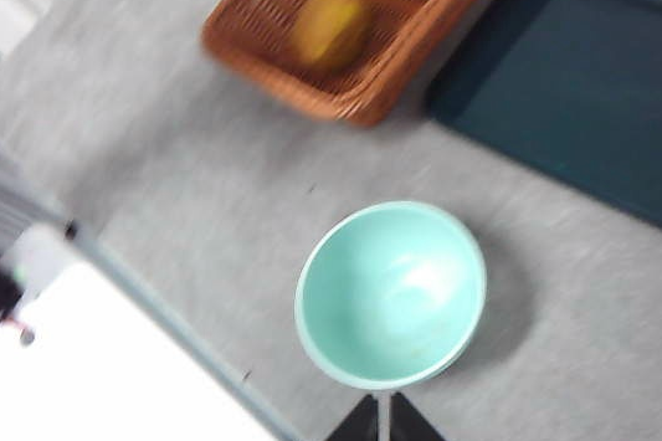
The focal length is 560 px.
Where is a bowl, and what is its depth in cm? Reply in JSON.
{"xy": [389, 301], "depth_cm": 39.2}
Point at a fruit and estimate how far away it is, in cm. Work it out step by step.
Pixel: (331, 27)
Opposite edges: (299, 12), (364, 44)
Apparent size = sqrt((364 - 299)^2 + (44 - 12)^2) = 72 px
Physical size ≈ 5.7 cm
Distance from the camera = focal length * physical size / apparent size = 560 * 5.7 / 72 = 44.3 cm
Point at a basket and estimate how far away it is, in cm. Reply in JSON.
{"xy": [245, 31], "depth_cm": 49.6}
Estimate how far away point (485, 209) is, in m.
0.399
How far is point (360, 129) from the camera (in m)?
0.460
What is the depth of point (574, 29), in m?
0.423
